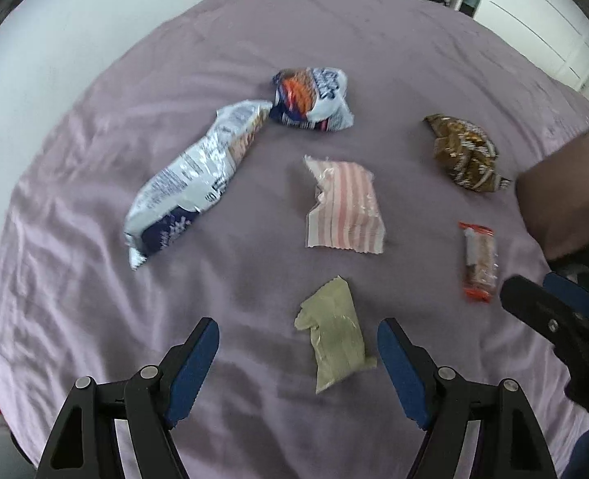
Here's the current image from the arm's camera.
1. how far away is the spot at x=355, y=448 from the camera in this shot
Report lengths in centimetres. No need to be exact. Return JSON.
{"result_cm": 10}
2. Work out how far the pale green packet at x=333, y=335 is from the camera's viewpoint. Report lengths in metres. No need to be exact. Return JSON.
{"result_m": 0.11}
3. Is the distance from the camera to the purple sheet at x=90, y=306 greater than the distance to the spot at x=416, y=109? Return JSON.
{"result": false}
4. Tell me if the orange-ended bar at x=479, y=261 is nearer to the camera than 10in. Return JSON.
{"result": true}
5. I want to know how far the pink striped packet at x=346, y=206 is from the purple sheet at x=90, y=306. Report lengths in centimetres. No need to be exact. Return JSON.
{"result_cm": 17}
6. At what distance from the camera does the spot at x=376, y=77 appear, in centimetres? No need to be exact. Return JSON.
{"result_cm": 24}
